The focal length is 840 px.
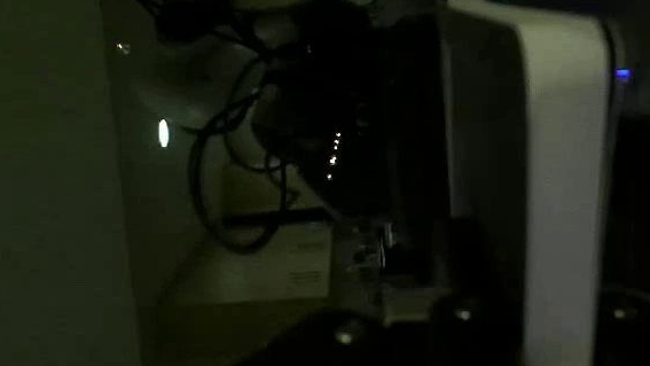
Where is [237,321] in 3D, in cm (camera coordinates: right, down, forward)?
(-50.2, 80.3, 487.5)

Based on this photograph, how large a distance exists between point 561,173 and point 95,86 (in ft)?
13.64

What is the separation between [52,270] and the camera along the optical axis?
161.66 inches

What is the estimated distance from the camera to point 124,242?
4106mm

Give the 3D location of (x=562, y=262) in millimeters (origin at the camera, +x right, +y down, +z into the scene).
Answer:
(33, 11, 116)

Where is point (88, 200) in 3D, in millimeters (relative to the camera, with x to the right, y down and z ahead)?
(-1141, 84, 4103)

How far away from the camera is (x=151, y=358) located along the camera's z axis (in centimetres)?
433.7

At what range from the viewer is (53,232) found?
4.10 meters

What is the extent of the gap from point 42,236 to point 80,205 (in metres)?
0.23

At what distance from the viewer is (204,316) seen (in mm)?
4874

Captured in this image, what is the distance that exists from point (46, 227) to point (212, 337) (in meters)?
1.18

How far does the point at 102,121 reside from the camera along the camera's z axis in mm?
4094

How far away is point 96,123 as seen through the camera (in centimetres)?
409.1

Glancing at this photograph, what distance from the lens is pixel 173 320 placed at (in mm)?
4836

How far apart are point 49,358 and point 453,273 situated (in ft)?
14.09

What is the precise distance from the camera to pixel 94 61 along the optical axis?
408.2 cm

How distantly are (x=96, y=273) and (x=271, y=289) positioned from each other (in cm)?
128.3
